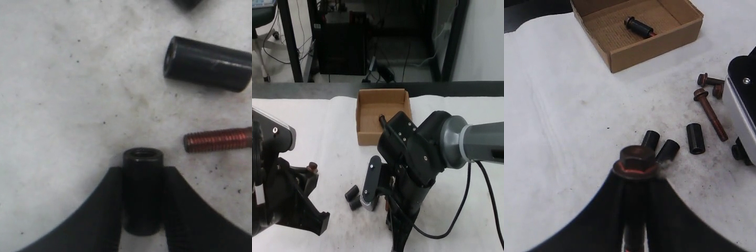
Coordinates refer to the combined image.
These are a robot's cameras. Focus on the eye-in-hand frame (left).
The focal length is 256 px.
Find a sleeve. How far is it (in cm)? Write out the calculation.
Pixel: (141, 178)
Edges: (143, 147), (143, 235)
Size in pixels = 235 − 147 = 88 px
Actual size ≈ 3.7 cm
Depth = focal length × actual size / size in pixels = 256 × 3.7 / 88 = 10.8 cm
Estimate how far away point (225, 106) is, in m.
0.12
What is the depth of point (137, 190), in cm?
10.7
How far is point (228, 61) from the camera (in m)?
0.10
